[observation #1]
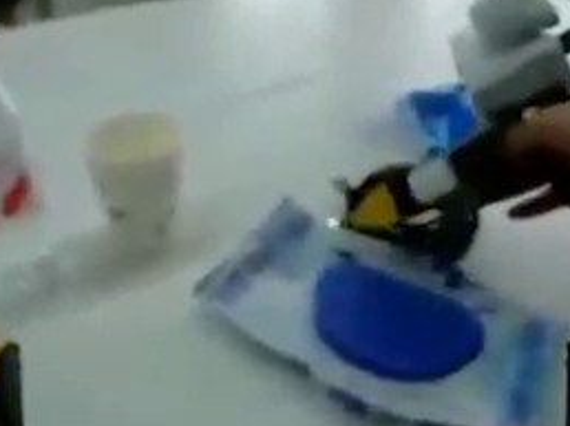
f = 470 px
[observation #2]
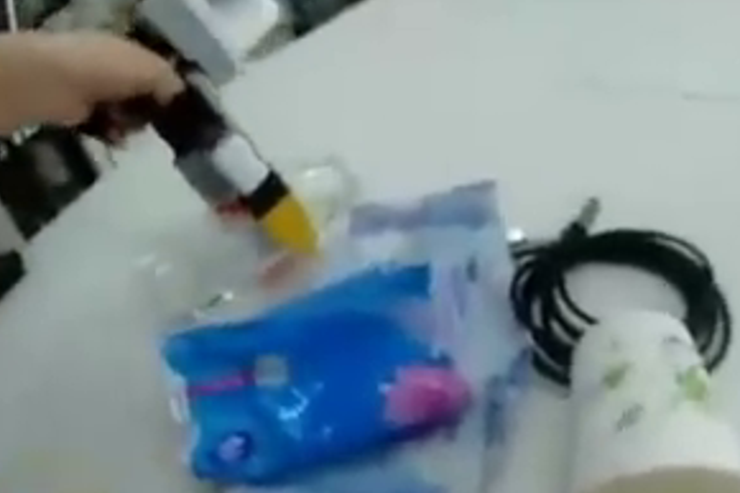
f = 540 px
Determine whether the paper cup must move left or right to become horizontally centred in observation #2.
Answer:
left
